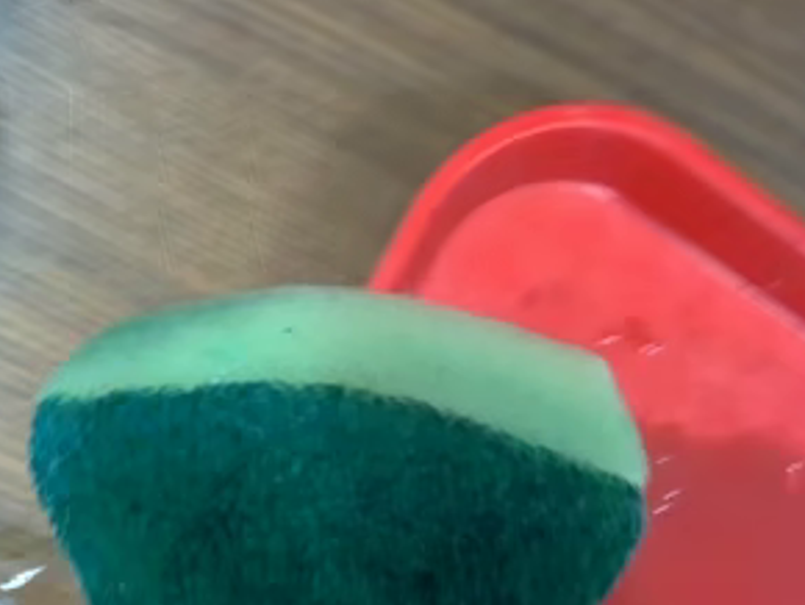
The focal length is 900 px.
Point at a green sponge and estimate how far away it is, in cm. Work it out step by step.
Location: (340, 462)
Opposite edges: (64, 542), (619, 571)
Size in pixels = √((619 − 64)² + (571 − 542)²) = 556 px
Physical size ≈ 5.6 cm
Distance from the camera = focal length × physical size ÷ size in pixels = 900 × 5.6 ÷ 556 = 9.1 cm
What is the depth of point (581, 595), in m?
0.091
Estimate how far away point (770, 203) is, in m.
0.207
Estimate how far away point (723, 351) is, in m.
0.223
